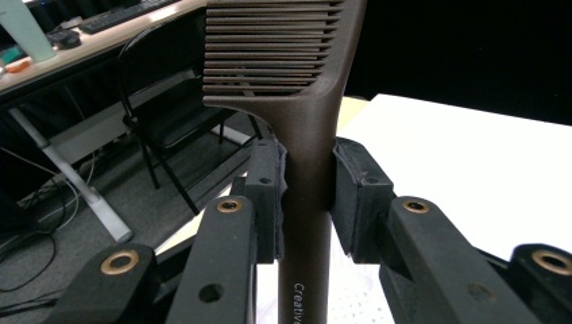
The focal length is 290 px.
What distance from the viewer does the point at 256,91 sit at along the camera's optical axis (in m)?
0.097

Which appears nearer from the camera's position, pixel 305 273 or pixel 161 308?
pixel 161 308

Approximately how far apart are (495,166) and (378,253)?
1.221ft

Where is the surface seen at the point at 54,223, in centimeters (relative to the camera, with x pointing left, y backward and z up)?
(116.6, -146.2, -30.8)

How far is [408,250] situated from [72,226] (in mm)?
1767

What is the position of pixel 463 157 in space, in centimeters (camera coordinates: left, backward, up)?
(-23.7, -39.0, 0.7)

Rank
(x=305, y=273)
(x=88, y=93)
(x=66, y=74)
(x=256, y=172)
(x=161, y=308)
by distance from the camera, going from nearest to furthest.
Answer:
(x=161, y=308) < (x=256, y=172) < (x=305, y=273) < (x=66, y=74) < (x=88, y=93)

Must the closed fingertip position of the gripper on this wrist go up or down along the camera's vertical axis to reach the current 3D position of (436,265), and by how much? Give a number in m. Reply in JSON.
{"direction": "down", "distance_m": 0.018}

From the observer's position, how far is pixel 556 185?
13.09 inches

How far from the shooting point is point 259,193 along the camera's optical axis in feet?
0.256

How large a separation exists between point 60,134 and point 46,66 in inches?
24.38

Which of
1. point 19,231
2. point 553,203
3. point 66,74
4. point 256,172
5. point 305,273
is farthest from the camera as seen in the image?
point 19,231

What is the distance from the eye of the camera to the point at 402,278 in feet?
0.229

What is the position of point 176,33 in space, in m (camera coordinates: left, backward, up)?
(0.330, -0.872, 0.387)

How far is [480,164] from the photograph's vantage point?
376 mm

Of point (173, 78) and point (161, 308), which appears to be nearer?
point (161, 308)

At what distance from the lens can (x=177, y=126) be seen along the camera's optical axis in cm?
108.8

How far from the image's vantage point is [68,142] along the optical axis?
1.336m

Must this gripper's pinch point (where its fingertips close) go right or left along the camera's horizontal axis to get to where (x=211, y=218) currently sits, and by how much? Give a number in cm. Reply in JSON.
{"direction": "left", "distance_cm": 2.8}

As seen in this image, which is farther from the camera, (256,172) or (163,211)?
(163,211)

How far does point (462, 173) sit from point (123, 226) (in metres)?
1.386

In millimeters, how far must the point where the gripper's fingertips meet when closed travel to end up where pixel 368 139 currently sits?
363

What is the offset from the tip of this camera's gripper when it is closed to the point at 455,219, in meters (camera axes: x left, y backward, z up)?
(-0.178, -0.213, -0.062)

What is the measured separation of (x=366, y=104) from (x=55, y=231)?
1.608m

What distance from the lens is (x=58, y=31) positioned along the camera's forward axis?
3.623ft

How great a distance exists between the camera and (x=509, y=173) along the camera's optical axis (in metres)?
0.356
